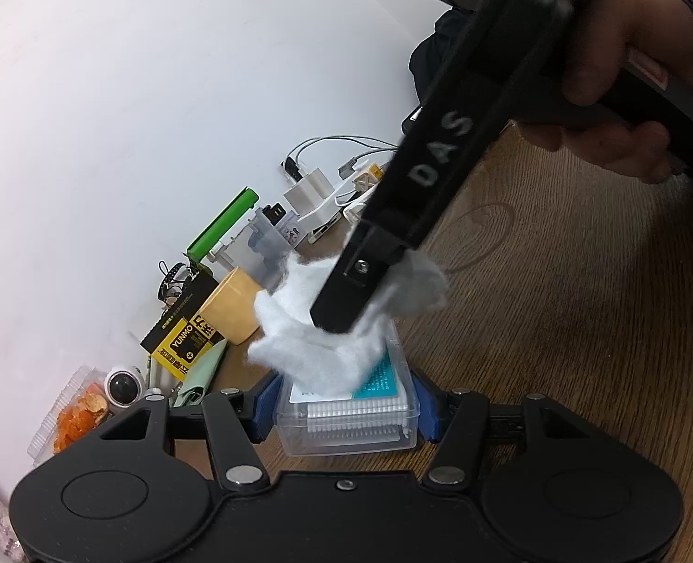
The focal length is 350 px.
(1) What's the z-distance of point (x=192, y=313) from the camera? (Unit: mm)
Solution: Around 600 mm.
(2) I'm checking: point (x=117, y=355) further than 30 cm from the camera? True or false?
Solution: true
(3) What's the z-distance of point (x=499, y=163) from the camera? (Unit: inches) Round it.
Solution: Its depth is about 12 in.
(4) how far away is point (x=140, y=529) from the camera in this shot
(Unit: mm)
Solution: Maybe 40 mm.
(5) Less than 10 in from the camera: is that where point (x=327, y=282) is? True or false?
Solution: true
